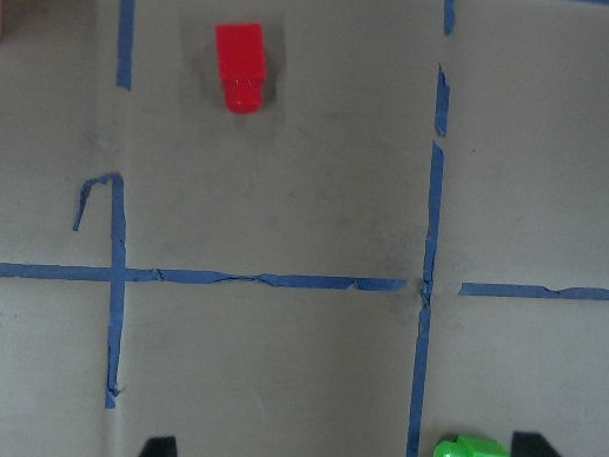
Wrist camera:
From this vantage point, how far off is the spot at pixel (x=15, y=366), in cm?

39.9 cm

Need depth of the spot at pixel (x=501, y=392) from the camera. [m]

0.451 m

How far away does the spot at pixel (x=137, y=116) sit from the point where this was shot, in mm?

396 mm

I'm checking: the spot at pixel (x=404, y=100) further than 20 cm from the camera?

yes

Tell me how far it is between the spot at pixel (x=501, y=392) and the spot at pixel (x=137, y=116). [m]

0.364 m

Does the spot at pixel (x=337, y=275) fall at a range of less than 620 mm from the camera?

yes

